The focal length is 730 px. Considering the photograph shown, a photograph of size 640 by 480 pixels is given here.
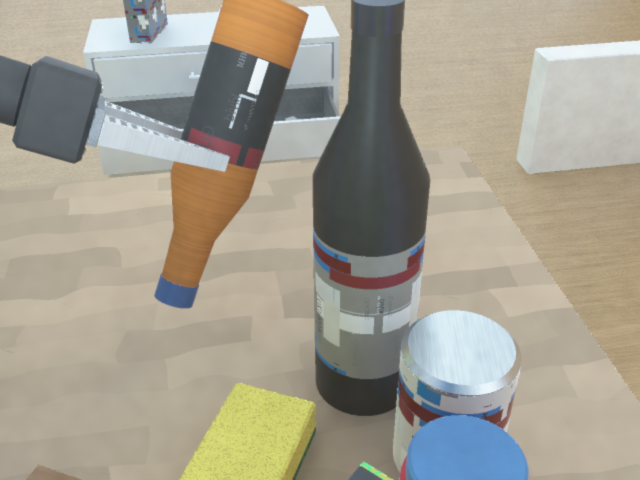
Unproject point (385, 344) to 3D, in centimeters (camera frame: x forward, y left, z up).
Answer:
(50.5, -4.6, -7.3)

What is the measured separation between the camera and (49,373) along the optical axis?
584 millimetres

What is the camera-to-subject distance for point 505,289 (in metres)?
0.666

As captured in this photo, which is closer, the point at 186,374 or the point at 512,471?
the point at 512,471

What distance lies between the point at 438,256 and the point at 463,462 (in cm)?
34.1

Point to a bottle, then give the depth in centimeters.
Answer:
(227, 129), 49.9 centimeters

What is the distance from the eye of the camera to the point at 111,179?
83.0 cm

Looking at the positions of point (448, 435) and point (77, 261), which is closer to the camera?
point (448, 435)

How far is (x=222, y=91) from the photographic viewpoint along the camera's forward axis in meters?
0.495

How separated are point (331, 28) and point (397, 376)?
5.386 ft

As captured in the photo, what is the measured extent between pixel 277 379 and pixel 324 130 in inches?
54.63

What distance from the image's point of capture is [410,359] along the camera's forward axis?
1.452ft

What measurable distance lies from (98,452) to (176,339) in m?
0.122

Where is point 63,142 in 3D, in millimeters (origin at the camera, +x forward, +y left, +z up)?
(460, 163, 62)

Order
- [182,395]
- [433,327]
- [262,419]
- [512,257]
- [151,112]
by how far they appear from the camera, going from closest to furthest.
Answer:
[433,327] < [262,419] < [182,395] < [512,257] < [151,112]

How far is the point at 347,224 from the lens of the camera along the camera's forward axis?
1.471 feet

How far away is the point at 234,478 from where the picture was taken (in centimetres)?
46.5

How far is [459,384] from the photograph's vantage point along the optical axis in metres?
0.424
